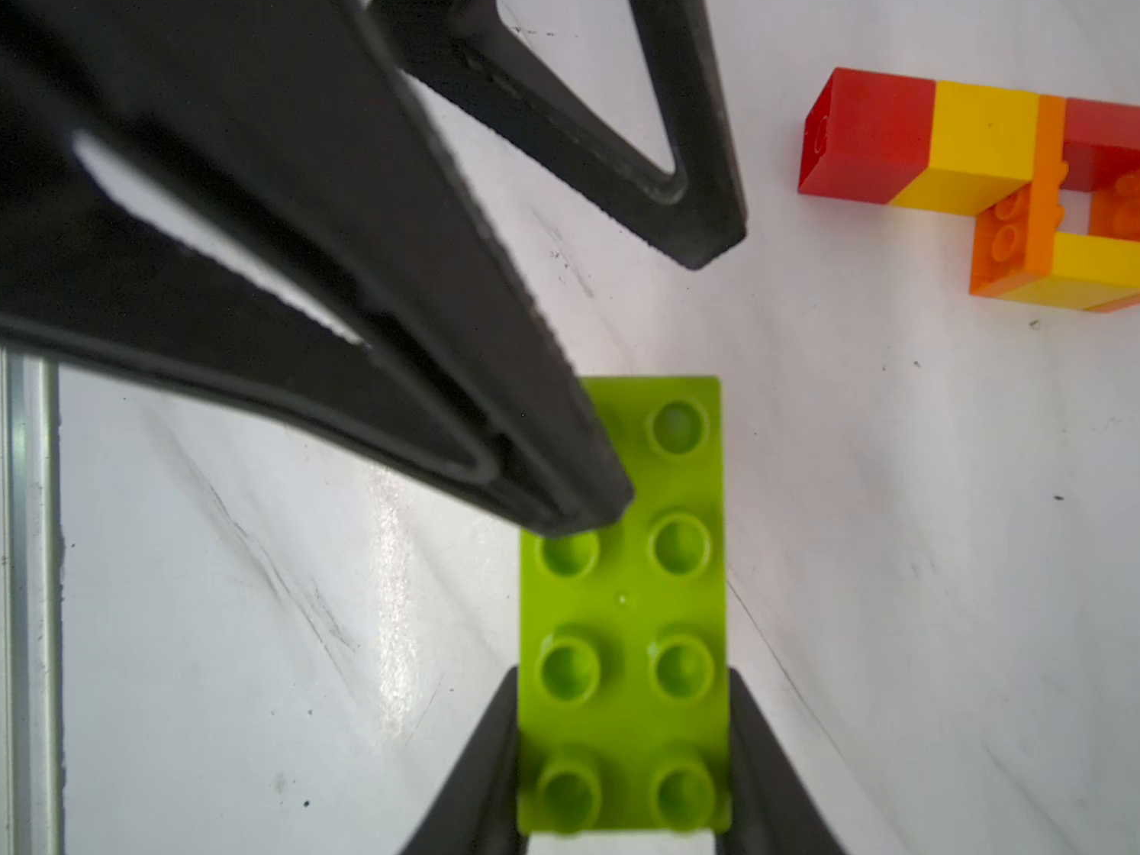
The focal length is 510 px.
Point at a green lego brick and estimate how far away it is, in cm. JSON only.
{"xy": [624, 655], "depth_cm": 7.4}
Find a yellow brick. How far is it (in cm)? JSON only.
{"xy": [985, 120], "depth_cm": 19.1}
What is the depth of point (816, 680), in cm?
21.1
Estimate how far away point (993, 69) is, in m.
0.224
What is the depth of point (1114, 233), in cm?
20.8
